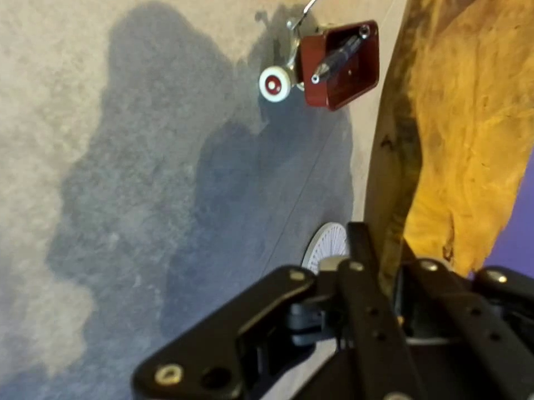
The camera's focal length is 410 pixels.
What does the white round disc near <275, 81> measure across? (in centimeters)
~2.1 centimeters
